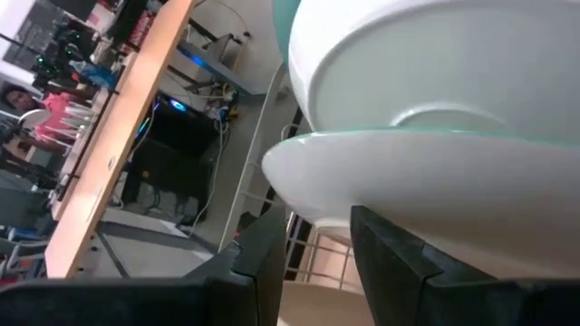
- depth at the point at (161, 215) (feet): 7
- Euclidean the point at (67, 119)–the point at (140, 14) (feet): 3
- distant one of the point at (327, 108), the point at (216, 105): point at (216, 105)
